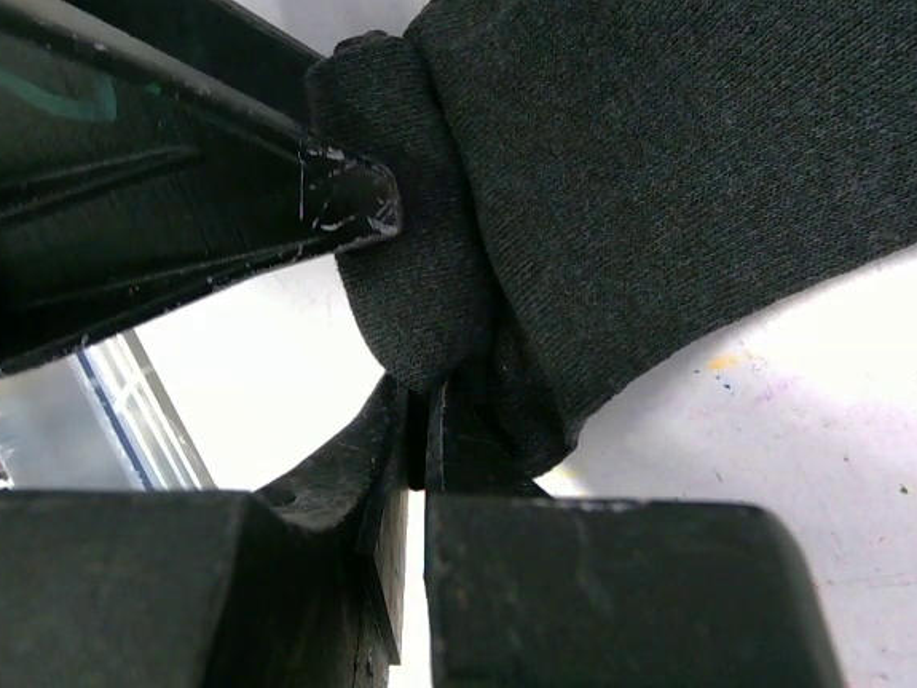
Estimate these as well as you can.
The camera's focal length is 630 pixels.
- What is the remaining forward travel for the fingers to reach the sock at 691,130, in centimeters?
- 0.6 cm
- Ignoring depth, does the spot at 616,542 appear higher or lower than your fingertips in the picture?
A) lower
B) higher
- A
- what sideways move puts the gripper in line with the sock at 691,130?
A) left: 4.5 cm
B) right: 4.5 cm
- B
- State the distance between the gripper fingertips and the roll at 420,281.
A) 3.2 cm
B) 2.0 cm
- A
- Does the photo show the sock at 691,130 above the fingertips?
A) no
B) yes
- B
